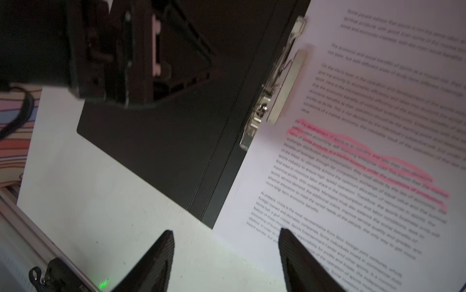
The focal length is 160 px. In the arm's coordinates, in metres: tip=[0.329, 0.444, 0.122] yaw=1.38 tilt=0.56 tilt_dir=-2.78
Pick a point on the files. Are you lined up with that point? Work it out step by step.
Files: pixel (365, 227)
Going straight down, the gripper lands at: (250, 191)
Gap right in the image: about 0.115 m
Gap up in the image: about -0.025 m
Image right, in the arm's axes = (cos(yaw), sin(yaw)) = (cos(1.38), sin(1.38)) = (0.190, 0.982)
Image up, in the arm's axes = (-sin(yaw), cos(yaw)) = (-0.982, 0.190)
Move = gap right * image right + gap up * image up = 0.115 * (0.190, 0.982) + (-0.025) * (-0.982, 0.190) = (0.046, 0.108) m
Target = tip + move = (0.329, 0.444) + (0.046, 0.108) = (0.375, 0.552) m
Length of the move = sqrt(0.046^2 + 0.108^2) = 0.117 m
Lined up (within 0.02 m)? 0.117 >= 0.02, so no
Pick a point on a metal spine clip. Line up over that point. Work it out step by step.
Metal spine clip: pixel (272, 88)
Going straight down, the gripper lands at: (250, 191)
Gap right in the image: about 0.026 m
Gap up in the image: about 0.111 m
Image right, in the arm's axes = (cos(yaw), sin(yaw)) = (cos(1.38), sin(1.38)) = (0.190, 0.982)
Image up, in the arm's axes = (-sin(yaw), cos(yaw)) = (-0.982, 0.190)
Move = gap right * image right + gap up * image up = 0.026 * (0.190, 0.982) + 0.111 * (-0.982, 0.190) = (-0.104, 0.047) m
Target = tip + move = (0.329, 0.444) + (-0.104, 0.047) = (0.225, 0.491) m
Length of the move = sqrt((-0.104)^2 + 0.047^2) = 0.114 m
Lined up before moving (within 0.02 m)? 0.114 >= 0.02, so no
